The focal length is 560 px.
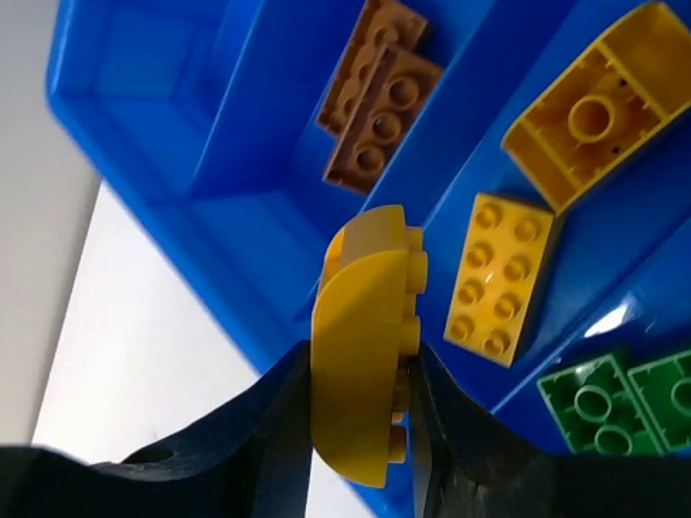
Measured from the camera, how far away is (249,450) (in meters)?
0.080

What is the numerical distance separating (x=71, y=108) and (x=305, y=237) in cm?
12.7

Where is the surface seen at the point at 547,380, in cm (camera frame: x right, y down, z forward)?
(7.6, 4.6, 20.2)

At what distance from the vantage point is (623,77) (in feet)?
0.502

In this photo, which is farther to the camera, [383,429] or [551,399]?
[551,399]

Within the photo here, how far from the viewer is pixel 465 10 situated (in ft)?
0.735

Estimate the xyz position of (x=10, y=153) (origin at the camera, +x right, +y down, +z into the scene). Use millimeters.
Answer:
(-217, -68, 378)

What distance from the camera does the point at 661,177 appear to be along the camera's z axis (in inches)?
7.42

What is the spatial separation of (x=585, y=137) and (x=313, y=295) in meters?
0.122

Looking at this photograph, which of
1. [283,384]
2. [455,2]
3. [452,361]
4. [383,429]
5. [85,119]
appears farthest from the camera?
[85,119]

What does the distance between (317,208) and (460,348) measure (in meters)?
0.103

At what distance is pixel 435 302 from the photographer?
0.257 meters

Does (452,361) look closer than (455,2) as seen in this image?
No

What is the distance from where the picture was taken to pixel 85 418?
1.711ft

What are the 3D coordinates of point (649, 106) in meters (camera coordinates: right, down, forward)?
(0.086, -0.043, 0.152)

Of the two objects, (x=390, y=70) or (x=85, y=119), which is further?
(x=85, y=119)

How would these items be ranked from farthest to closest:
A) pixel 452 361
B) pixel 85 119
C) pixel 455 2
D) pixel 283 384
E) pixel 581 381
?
pixel 85 119
pixel 452 361
pixel 455 2
pixel 581 381
pixel 283 384

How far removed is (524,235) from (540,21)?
7.4 centimetres

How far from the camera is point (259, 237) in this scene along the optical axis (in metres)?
0.270

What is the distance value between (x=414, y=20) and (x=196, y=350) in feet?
0.865

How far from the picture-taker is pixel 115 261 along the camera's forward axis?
1.431 ft

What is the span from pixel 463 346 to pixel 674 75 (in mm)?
126

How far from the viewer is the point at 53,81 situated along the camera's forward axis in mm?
275
